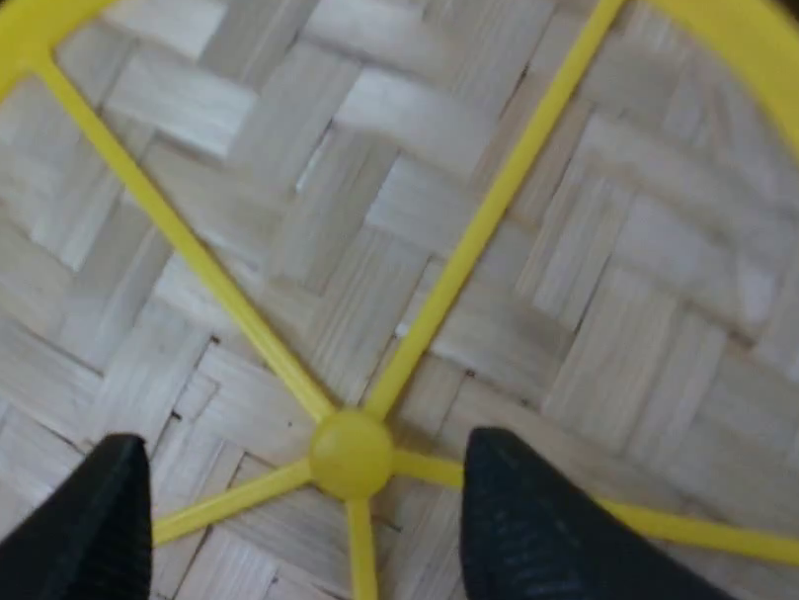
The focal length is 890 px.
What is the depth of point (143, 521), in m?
0.111
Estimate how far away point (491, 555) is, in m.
0.104
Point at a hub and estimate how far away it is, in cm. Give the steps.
Location: (351, 453)
Endpoints: (328, 489), (374, 425)
Apparent size = √((374 - 328)² + (489 - 425)²) = 79 px
True size ≈ 1.6 cm
Distance from the camera = focal length · true size / apparent size = 890 · 1.6 / 79 = 18.0 cm
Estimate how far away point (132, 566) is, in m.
0.106
